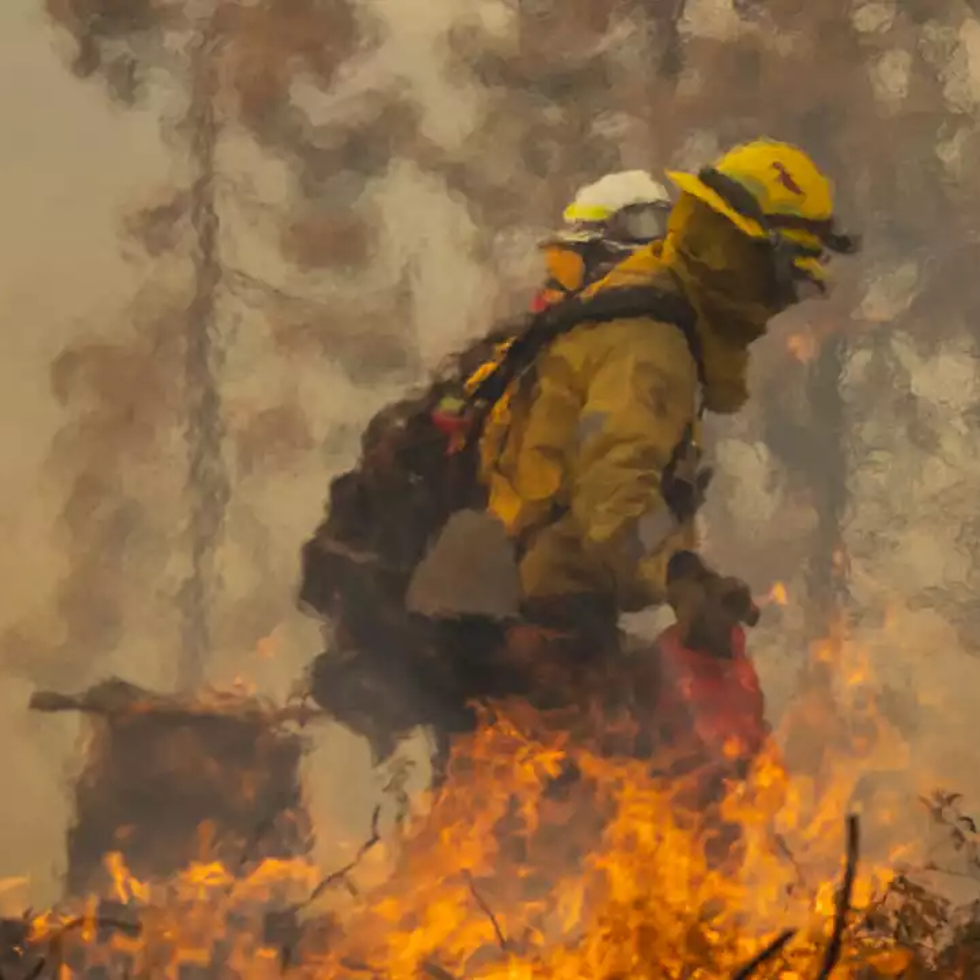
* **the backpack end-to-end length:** 3 feet
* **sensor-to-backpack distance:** 11 feet
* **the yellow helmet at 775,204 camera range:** 11 feet
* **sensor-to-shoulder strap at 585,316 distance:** 10 feet
